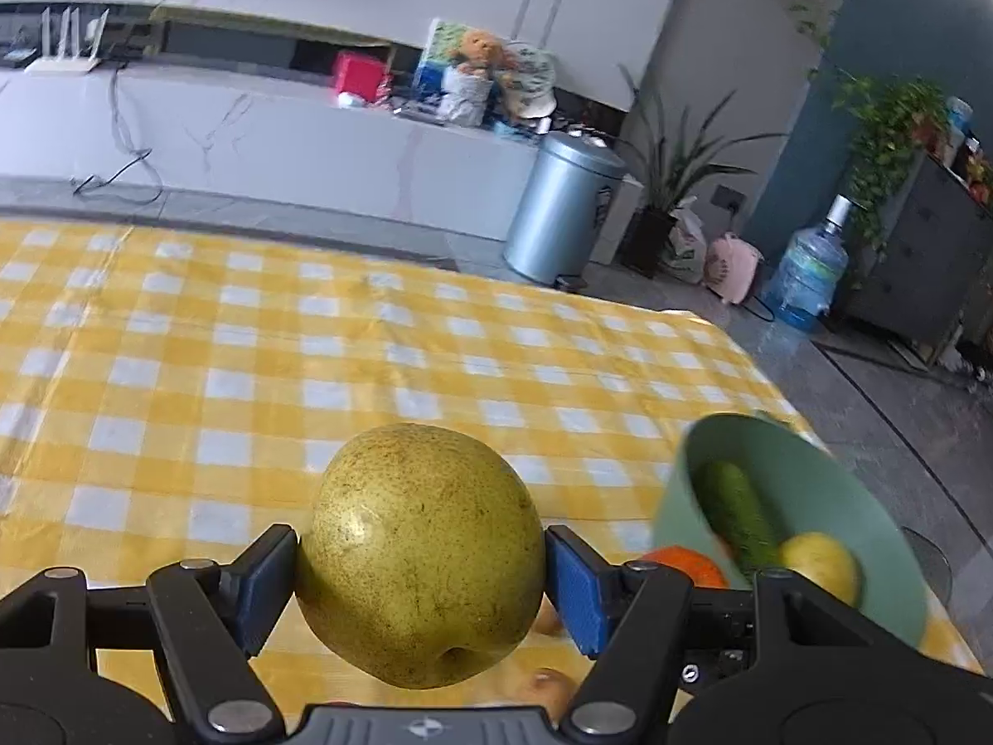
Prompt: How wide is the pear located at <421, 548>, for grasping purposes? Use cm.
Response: The pear located at <421, 548>: about 5.4 centimeters.

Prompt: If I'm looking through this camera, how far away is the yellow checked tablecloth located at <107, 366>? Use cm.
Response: Depth: 36.1 centimeters.

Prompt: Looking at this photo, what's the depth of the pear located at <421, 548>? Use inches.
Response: The camera is 4.8 inches from the pear located at <421, 548>.

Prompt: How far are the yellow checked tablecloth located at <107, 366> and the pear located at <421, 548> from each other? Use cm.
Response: Straight line: 31.7 centimeters.

